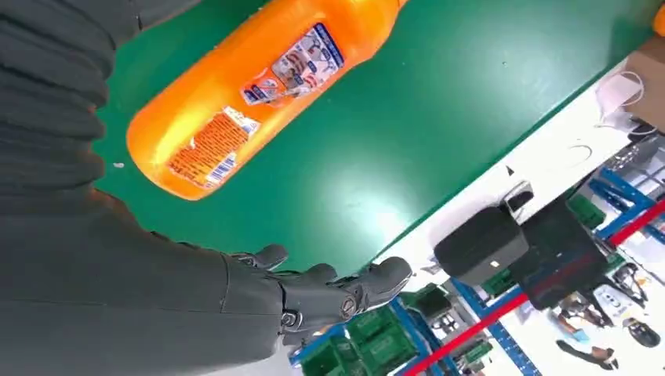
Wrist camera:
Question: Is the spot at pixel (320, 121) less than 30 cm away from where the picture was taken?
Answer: no

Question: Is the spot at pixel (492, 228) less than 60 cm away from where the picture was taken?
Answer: no

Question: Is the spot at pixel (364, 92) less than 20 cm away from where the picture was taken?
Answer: no

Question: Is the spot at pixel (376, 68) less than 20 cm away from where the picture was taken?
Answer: no

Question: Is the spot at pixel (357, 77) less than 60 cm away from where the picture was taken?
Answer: yes

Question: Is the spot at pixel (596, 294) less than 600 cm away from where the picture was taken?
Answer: yes

